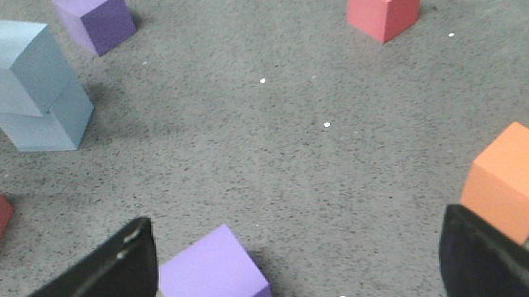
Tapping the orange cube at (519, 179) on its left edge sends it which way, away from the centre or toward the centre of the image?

away from the centre

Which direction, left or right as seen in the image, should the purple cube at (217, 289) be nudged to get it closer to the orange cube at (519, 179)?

right

